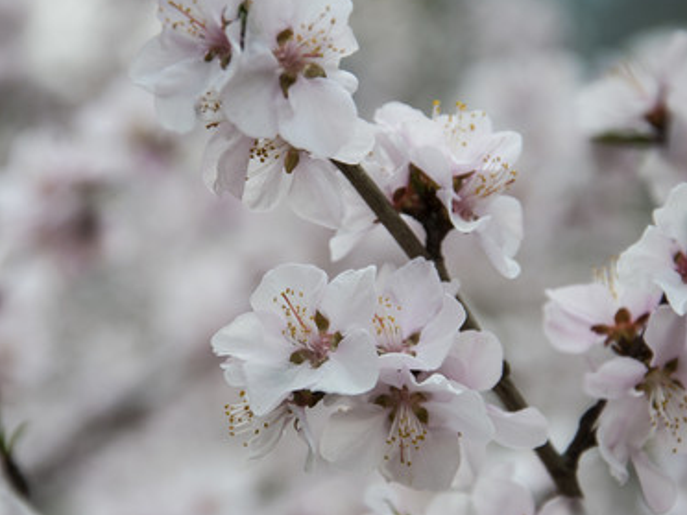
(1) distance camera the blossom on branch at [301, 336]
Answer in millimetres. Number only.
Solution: 306
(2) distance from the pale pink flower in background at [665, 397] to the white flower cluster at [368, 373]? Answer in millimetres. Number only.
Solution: 75
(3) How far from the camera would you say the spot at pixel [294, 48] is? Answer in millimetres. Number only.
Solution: 312
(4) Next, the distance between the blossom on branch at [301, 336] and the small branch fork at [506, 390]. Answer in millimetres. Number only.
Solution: 48
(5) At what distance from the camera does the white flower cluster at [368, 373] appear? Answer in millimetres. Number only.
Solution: 289
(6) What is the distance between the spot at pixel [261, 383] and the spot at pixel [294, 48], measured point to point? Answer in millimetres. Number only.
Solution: 74
